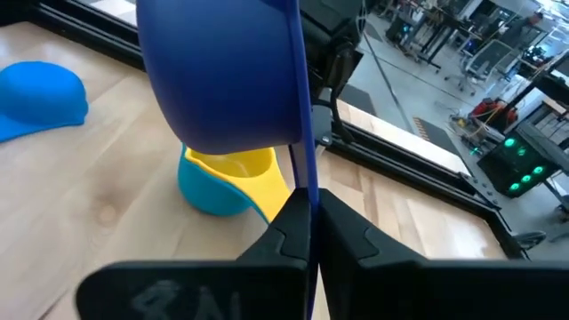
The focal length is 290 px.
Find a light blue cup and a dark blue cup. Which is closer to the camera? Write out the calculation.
Light blue cup: pixel (208, 191), depth: about 23.1 cm
Dark blue cup: pixel (222, 72), depth: about 8.9 cm
Comparison: 8.9 < 23.1
Closer: dark blue cup
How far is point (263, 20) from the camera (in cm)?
8.5
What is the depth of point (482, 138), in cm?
353.5
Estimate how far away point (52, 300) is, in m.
0.170
